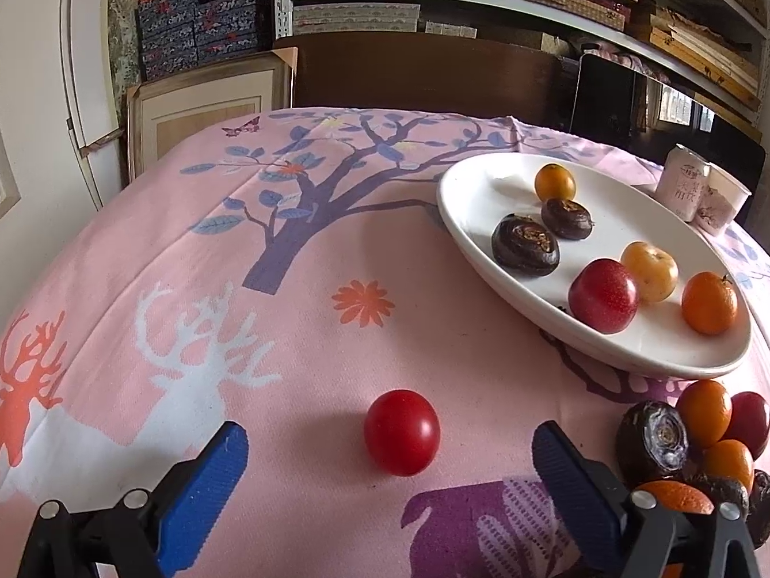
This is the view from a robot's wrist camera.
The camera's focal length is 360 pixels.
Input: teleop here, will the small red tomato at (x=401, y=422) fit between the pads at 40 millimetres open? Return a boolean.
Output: true
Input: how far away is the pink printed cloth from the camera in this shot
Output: approx. 202 millimetres
